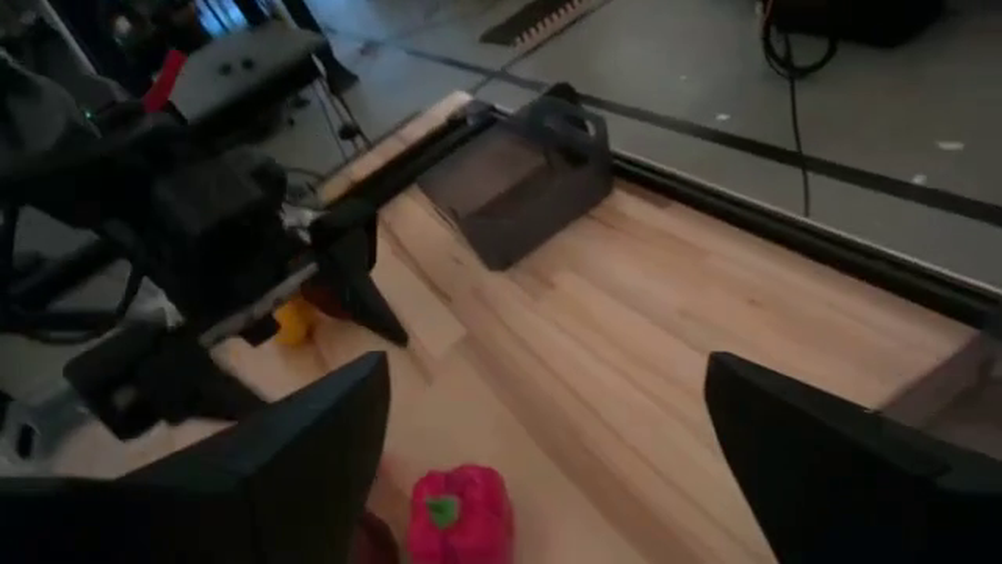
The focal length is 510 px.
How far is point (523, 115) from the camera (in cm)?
64.0
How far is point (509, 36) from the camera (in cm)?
328.3
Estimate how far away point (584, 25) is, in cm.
302.5
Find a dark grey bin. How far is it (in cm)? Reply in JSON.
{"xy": [523, 180], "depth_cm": 64.4}
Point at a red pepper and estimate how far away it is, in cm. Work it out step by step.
Pixel: (461, 533)
Opposite edges: (412, 514), (512, 514)
Size in pixels = 512 − 412 = 100 px
Actual size ≈ 6.4 cm
Depth = focal length × actual size / size in pixels = 510 × 6.4 / 100 = 32.6 cm
